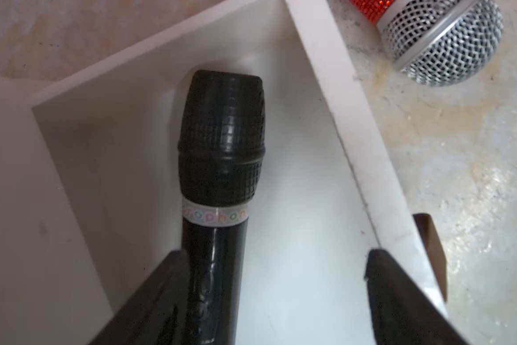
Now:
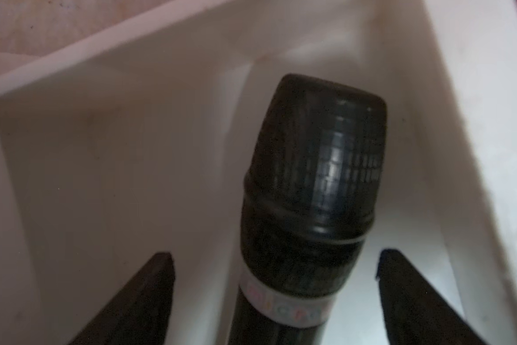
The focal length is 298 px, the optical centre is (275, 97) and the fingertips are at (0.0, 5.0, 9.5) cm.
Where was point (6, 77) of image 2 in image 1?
[40, 93]
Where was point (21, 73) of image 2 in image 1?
[49, 90]
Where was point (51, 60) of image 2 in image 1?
[67, 81]
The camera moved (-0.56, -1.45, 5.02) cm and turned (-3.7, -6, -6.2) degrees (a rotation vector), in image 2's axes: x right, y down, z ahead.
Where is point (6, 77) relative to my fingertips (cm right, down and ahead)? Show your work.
In image 1: (40, 93)
Lens distortion: small
Corrected for the turn = (40, 93) rotated by (3.7, 6, 6.2) degrees = (88, 53)
Disparity in x = 88 − 6 = 82 px
Pixels from centre = 88 − 275 = -187 px
Depth = (focal length × move right − pixels from centre × move ahead) / disparity = (298 × (-0.56) − (-187) × 5.02) / 82 = (-166.88 − (-938.74)) / 82 = 771.86 / 82 = 9.4 cm
Right of the camera = (x − centre x) × depth / focal length = (6 − 275) × 9.4 / 298 = -8.5 cm
Down from the camera = (y − centre y) × depth / focal length = (77 − 97) × 9.4 / 298 = -0.6 cm
Offset = (right, down, depth) − fingertips = (-8.5, -0.6, 9.4) − (0.0, 5.0, 9.5) = (-8.5, -5.6, -0.1) cm
Between the fingers? no
